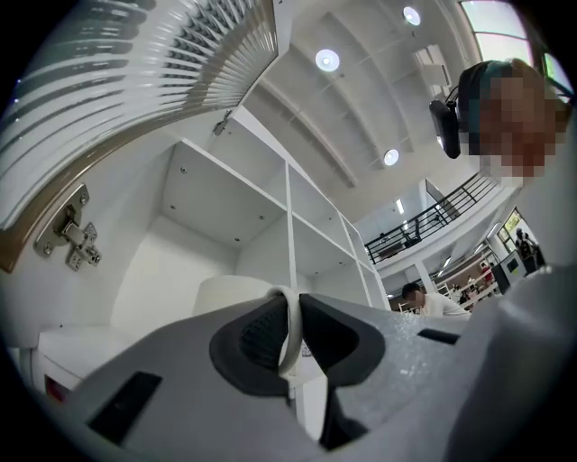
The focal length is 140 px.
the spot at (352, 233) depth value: 87 centimetres
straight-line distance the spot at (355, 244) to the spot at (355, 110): 395 centimetres
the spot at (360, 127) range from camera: 308 centimetres
